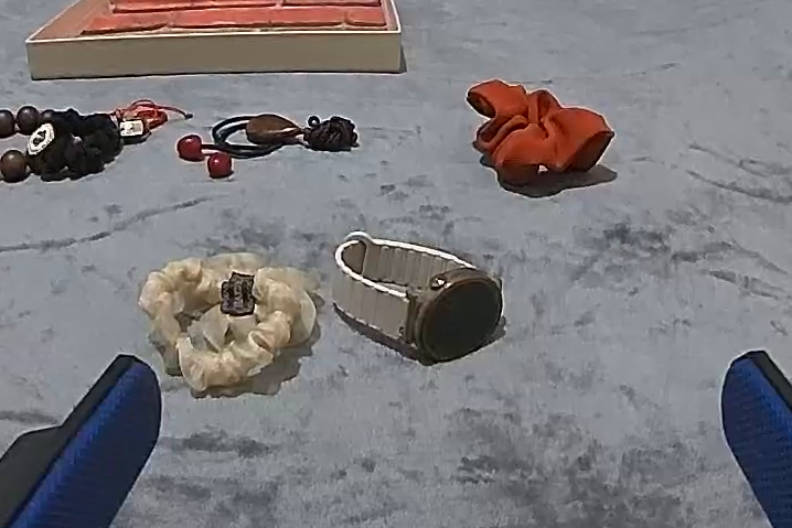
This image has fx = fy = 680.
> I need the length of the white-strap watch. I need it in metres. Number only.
0.08
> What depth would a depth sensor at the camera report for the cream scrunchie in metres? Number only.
0.25
